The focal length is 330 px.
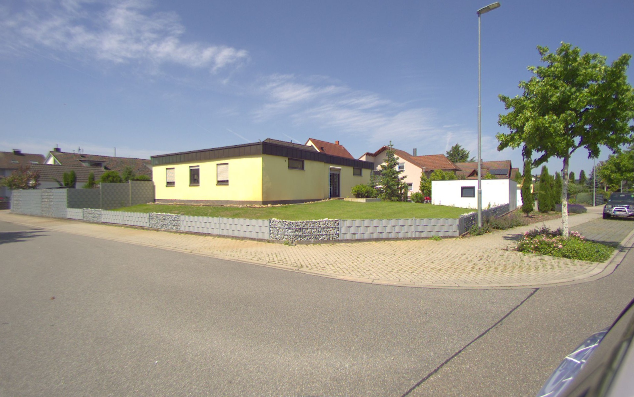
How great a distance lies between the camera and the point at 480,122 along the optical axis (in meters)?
12.1

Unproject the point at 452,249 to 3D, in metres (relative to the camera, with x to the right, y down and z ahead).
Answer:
(3.77, 1.43, 8.88)

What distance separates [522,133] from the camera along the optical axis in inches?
359

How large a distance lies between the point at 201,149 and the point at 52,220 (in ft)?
33.8

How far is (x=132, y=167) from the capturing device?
5280 centimetres

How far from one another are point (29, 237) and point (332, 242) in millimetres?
12403

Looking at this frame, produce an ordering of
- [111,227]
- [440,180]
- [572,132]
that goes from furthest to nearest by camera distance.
[440,180] → [111,227] → [572,132]

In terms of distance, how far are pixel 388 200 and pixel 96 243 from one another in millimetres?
17938

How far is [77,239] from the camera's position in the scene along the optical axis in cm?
1226

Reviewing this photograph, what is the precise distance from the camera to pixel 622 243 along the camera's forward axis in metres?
10.2

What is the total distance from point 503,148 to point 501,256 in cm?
385

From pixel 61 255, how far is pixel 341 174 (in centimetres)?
1989

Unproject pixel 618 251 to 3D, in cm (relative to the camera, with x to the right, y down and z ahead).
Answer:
(809, 145, 867)

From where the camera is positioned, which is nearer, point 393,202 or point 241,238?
point 241,238

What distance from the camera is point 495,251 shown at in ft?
28.4

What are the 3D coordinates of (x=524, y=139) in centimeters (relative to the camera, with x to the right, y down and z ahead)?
(583, -147, 902)

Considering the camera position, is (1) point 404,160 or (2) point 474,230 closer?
(2) point 474,230

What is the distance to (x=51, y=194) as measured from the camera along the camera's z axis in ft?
74.1

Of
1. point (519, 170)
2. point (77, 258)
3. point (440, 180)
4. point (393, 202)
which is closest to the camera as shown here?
point (77, 258)

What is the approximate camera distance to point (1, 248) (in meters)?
10.0

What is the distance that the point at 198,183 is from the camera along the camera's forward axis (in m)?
22.4

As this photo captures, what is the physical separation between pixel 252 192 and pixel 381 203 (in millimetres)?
8366

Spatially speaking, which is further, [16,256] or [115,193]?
[115,193]
